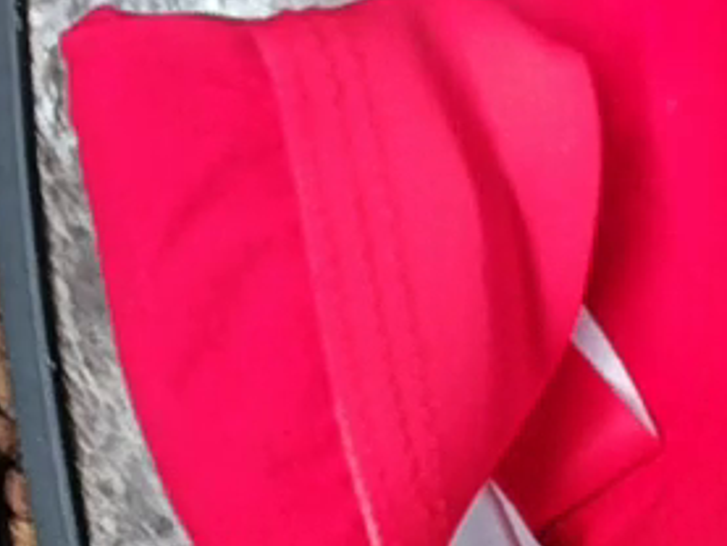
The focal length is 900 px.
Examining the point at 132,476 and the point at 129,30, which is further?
the point at 132,476

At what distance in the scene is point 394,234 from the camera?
0.073 m

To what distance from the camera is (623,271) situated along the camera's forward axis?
0.108m

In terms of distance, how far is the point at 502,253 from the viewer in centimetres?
7.9

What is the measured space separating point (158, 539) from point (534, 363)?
2.96 inches

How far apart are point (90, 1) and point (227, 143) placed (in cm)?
7.8

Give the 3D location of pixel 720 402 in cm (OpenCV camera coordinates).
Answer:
(4.4, 1.7, 10.6)

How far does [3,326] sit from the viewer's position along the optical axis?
137 mm

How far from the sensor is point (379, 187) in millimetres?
73

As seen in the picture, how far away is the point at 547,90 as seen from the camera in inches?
3.33

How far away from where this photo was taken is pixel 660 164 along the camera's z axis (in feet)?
0.352

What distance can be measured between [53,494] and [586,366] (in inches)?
3.35

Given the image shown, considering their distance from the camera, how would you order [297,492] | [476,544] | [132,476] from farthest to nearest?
[132,476]
[476,544]
[297,492]

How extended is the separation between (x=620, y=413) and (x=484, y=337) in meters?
0.038

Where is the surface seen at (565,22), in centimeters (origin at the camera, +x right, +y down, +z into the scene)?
(2.6, -3.2, 10.9)

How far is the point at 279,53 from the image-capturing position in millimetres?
72

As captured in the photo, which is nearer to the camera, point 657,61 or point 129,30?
point 129,30

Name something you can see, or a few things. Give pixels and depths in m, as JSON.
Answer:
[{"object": "thin underwear", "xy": [715, 300], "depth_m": 0.106}]
